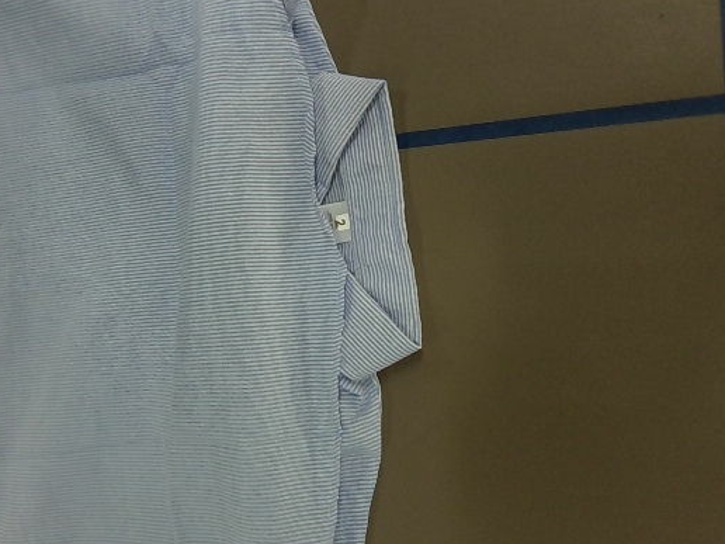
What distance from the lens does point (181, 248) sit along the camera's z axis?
16.76 inches

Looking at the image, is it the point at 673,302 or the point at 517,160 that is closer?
the point at 673,302

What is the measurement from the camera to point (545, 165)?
366mm

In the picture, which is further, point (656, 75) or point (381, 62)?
point (381, 62)

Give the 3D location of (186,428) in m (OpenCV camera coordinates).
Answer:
(-0.112, 0.099, 0.416)

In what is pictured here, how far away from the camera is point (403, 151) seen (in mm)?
395

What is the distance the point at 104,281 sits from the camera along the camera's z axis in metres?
0.46

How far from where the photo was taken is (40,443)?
0.47 m

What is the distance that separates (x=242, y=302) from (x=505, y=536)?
20.3 centimetres

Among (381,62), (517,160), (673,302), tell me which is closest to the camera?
(673,302)

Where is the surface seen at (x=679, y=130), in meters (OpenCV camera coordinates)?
(0.168, -0.076, 0.342)

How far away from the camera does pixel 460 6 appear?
385 millimetres

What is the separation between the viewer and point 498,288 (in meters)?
0.37

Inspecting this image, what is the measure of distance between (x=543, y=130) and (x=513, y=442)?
0.18 metres

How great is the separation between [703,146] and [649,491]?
183 mm

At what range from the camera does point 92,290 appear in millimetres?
460

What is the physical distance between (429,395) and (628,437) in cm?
11.1

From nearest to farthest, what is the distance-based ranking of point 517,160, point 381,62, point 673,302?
1. point 673,302
2. point 517,160
3. point 381,62

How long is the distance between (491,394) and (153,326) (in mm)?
226

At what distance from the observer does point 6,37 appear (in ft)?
1.56

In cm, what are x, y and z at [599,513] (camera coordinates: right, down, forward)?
(12.7, 13.0, 35.2)

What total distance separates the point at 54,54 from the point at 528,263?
0.36m

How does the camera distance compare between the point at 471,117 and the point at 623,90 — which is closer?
the point at 623,90
